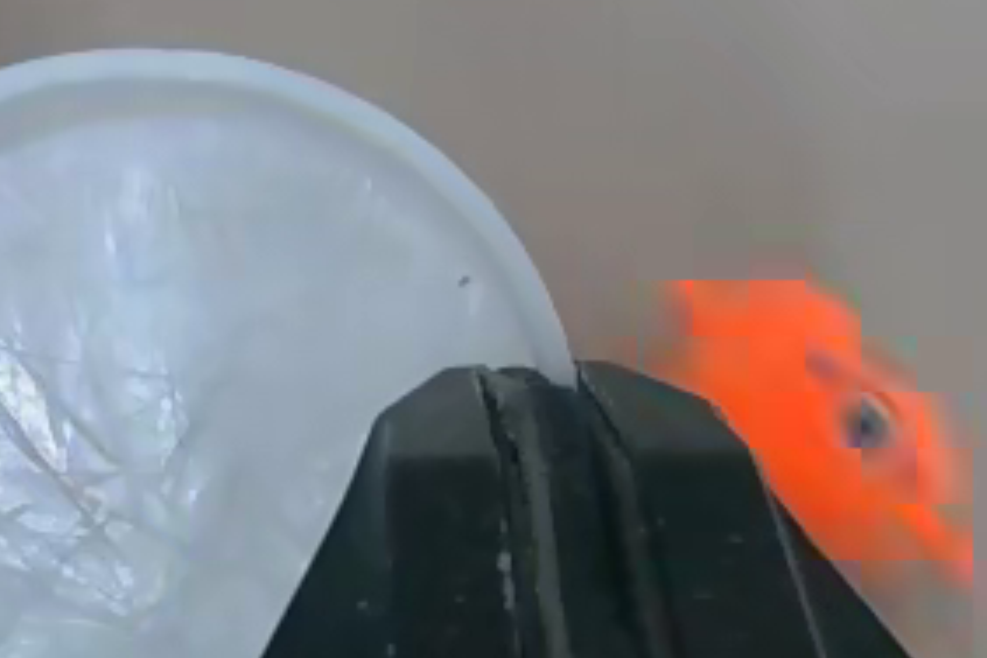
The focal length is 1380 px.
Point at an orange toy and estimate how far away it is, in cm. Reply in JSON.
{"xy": [852, 446], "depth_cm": 35.0}
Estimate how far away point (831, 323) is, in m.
0.381
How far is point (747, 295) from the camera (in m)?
0.399
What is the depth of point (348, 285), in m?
0.110
